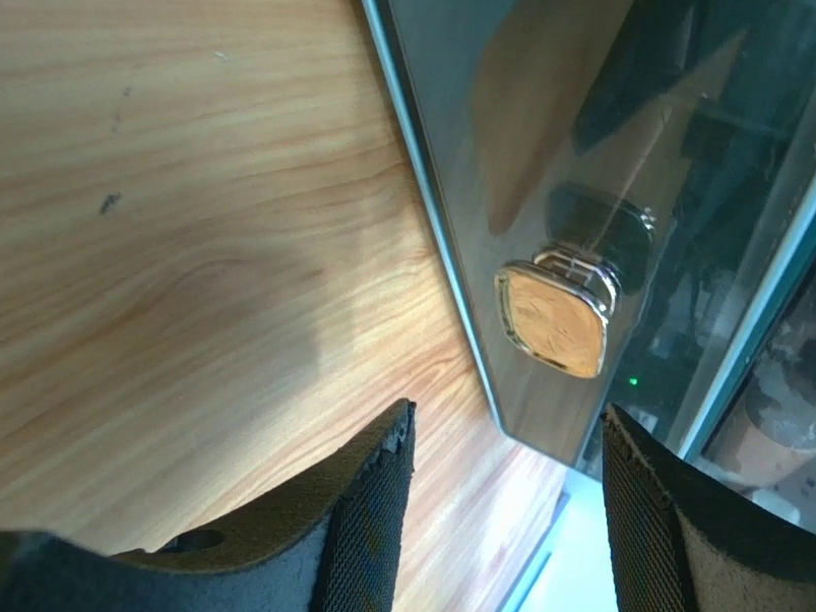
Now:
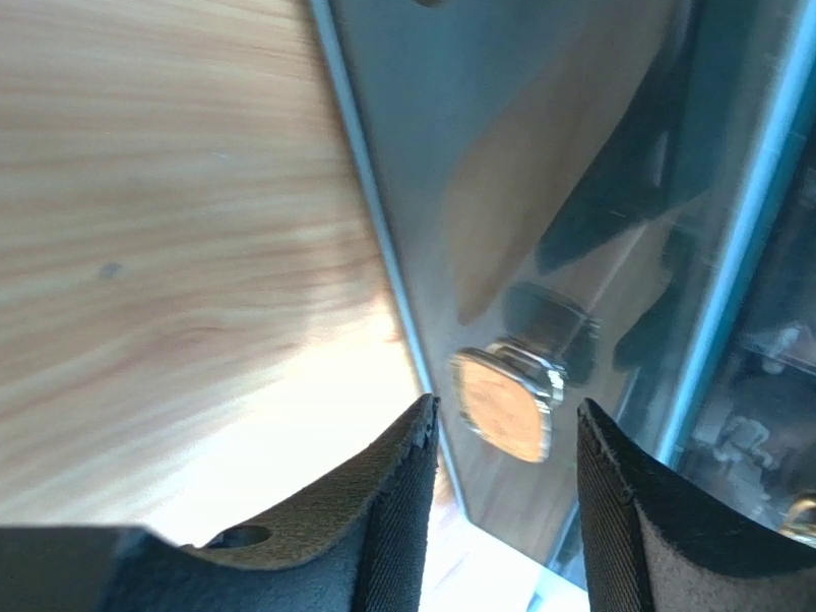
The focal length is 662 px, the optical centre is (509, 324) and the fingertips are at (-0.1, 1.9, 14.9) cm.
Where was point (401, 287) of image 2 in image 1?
[432, 198]
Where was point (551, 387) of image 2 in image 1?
[608, 298]
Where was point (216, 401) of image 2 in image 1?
[246, 339]
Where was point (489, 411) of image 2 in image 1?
[538, 327]
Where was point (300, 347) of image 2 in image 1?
[329, 273]
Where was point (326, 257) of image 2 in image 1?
[350, 170]
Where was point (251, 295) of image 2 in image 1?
[272, 219]
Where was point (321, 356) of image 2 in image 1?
[352, 281]
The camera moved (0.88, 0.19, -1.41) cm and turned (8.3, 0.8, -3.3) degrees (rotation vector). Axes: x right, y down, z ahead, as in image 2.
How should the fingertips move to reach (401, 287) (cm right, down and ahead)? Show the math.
Match in image 1: (432, 198)
Lens distortion: small
Corrected for the turn = (432, 198) rotated by (-8.3, -0.8, 3.3) degrees = (429, 291)
Parallax in x = 429 − 401 = 28 px
Pixels from centre = 429 − 509 = -80 px
Depth = (focal length × move right − pixels from centre × move ahead) / parallax = (662 × 0.88 − (-80) × (-1.41)) / 28 = (582.56 − 112.8) / 28 = 469.76 / 28 = 16.8 cm
Right of the camera = (x − centre x) × depth / focal length = (401 − 509) × 16.8 / 662 = -2.7 cm
Down from the camera = (y − centre y) × depth / focal length = (287 − 324) × 16.8 / 662 = -0.9 cm
Offset = (right, down, depth) − fingertips = (-2.7, -0.9, 16.8) − (-0.1, 1.9, 14.9) = (-2.6, -2.8, 1.9) cm
Between the fingers? no
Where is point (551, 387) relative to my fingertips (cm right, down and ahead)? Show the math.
Match in image 1: (608, 298)
Lens distortion: small
Corrected for the turn = (608, 298) rotated by (-8.3, -0.8, 3.3) degrees = (598, 400)
Parallax in x = 598 − 551 = 47 px
Pixels from centre = 598 − 509 = 89 px
Depth = (focal length × move right − pixels from centre × move ahead) / parallax = (662 × 0.88 − 89 × (-1.41)) / 47 = (582.56 − (-125.49)) / 47 = 708.05 / 47 = 15.1 cm
Right of the camera = (x − centre x) × depth / focal length = (551 − 509) × 15.1 / 662 = 1.0 cm
Down from the camera = (y − centre y) × depth / focal length = (387 − 324) × 15.1 / 662 = 1.4 cm
Offset = (right, down, depth) − fingertips = (1.0, 1.4, 15.1) − (-0.1, 1.9, 14.9) = (1.1, -0.5, 0.2) cm
Between the fingers? yes
